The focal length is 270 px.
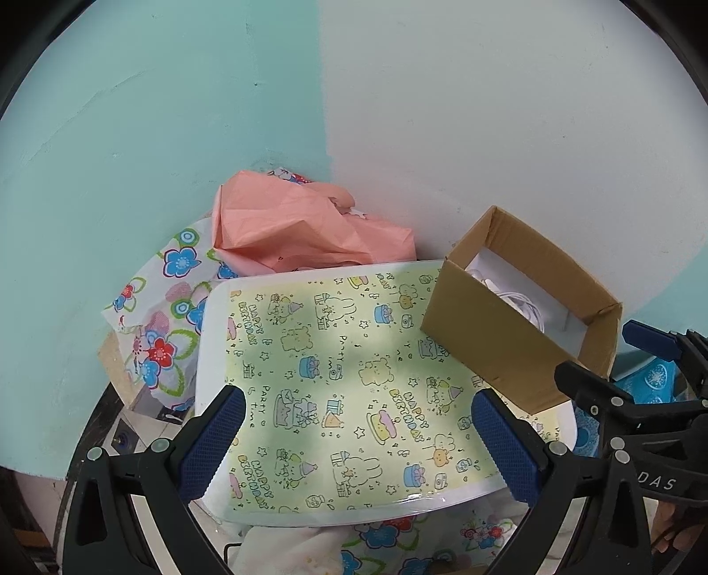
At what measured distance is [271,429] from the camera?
28.8 centimetres

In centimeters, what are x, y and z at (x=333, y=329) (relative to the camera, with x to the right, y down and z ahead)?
(-2.9, 4.1, 36.9)

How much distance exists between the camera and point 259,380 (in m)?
0.313

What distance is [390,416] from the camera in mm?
321

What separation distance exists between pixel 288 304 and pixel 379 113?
1.165 feet

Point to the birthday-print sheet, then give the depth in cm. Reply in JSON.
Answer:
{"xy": [336, 381], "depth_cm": 33.5}

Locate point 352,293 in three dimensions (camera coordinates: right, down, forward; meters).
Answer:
(-0.005, -0.009, 0.403)

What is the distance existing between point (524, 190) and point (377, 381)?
35.5 centimetres

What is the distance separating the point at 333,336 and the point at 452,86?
0.407 m

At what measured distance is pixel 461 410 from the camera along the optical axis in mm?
316

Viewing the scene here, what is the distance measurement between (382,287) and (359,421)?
201mm

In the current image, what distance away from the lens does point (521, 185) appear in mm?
330

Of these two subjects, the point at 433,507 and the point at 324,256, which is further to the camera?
the point at 324,256

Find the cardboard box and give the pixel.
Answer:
(509, 336)

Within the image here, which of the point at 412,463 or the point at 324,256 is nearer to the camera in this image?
the point at 412,463

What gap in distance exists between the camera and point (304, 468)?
0.274 m

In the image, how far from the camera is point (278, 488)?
25.4 centimetres

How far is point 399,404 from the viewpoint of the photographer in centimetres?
32.8
